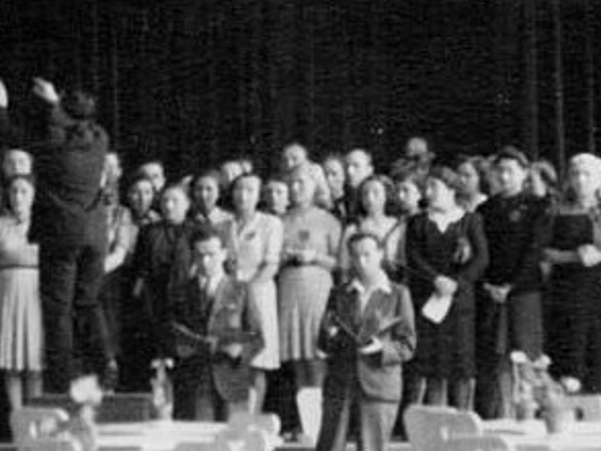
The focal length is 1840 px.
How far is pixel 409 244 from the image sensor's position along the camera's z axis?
34.5 ft

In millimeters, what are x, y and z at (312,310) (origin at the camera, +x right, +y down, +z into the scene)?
(70, 489, 10610)

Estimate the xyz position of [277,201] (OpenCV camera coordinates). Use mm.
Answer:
(-133, -139, 10890)

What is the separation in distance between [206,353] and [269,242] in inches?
30.7

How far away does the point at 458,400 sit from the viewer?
1054 centimetres

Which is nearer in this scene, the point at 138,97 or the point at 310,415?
the point at 310,415

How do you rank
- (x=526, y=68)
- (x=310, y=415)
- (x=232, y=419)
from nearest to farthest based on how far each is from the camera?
(x=232, y=419) → (x=310, y=415) → (x=526, y=68)

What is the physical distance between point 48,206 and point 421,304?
225cm

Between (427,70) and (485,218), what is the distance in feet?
9.50

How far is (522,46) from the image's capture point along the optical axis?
1286 cm

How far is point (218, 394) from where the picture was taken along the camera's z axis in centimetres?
1042

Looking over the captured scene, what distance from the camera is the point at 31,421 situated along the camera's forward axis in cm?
756

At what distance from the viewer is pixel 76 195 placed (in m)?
9.74

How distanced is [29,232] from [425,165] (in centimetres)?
283

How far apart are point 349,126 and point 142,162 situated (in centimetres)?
153

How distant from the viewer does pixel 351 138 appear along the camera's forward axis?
43.8 feet

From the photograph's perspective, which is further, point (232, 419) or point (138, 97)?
point (138, 97)

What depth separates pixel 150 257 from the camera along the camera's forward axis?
10.8 metres

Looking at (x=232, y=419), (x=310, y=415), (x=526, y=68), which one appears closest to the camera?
(x=232, y=419)

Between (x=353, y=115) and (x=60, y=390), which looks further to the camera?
(x=353, y=115)

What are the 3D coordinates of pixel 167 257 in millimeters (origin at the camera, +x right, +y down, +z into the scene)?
(-777, 185, 10721)

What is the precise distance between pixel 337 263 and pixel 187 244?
2.88 feet

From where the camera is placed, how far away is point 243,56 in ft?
44.4
